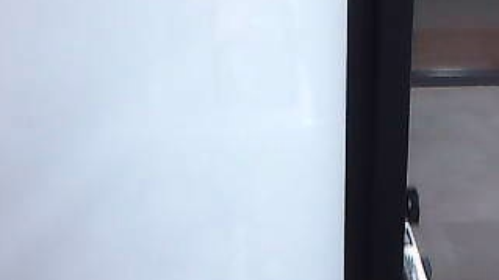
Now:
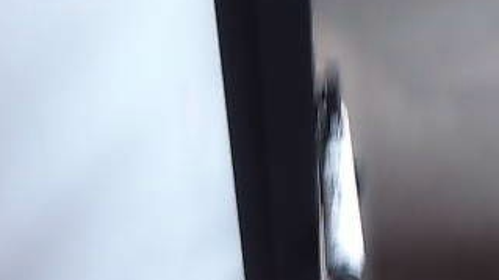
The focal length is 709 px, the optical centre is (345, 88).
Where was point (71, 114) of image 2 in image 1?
[246, 208]
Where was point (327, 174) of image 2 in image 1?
[408, 255]
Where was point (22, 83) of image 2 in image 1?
[220, 187]
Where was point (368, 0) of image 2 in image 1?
hidden
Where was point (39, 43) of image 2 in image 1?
[236, 160]
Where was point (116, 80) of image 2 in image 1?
[279, 186]
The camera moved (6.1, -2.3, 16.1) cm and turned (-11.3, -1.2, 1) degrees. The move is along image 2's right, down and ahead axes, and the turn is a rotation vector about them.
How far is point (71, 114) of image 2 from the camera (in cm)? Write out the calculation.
Same point in image 1: (246, 208)
Lens distortion: small
Corrected for the turn = (246, 208) rotated by (11.3, 1.2, -1) degrees = (263, 68)
Shift in x = 263 − 71 = 192 px
Pixels from centre = 263 − 345 = -82 px
Depth = (focal length × move right − pixels from centre × move ahead) / shift = (709 × 6.1 − (-82) × 16.1) / 192 = (4324.9 − (-1320.2)) / 192 = 5645.1 / 192 = 29.4 cm
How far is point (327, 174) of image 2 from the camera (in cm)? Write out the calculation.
Same point in image 1: (408, 255)
Lens distortion: small
Corrected for the turn = (408, 255) rotated by (11.3, 1.2, -1) degrees = (423, 111)
Shift in x = 423 − 327 = 96 px
Pixels from centre = 423 − 345 = 78 px
Depth = (focal length × move right − pixels from centre × move ahead) / shift = (709 × 6.1 − 78 × 16.1) / 96 = (4324.9 − 1255.8) / 96 = 3069.1 / 96 = 32.0 cm
